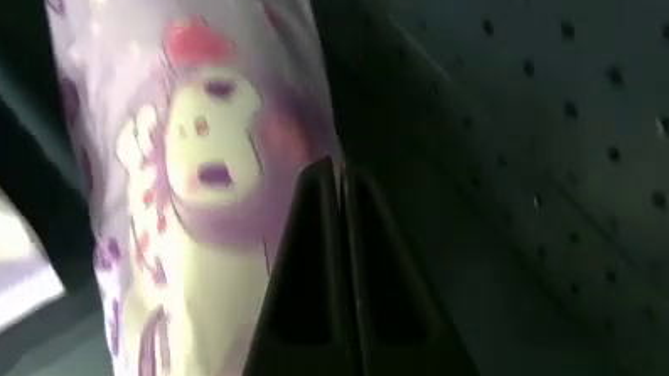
Query: The pack seen at (182, 179) — depth (centimeters)?
Result: 15.0
Query: Would you say the point at (418, 206) sits under 60 cm away from the camera? True or false?
Result: True
Query: Which of the point at (398, 90) and the point at (187, 42) is at the front, depth-wise?
Result: point at (187, 42)
Query: quick check: the point at (36, 373) or the point at (420, 75) closer to cam?
Result: point at (36, 373)
Query: Please tell me the depth of the point at (78, 245) as seen from the camera. Measure in centimeters.
Result: 24.2
Query: is the point at (491, 102) further away than 16 cm from cam
True or false?
Result: True
Query: Between the pack seen at (182, 179) and the point at (418, 206), what's the distance (centimeters)?
Result: 16.6
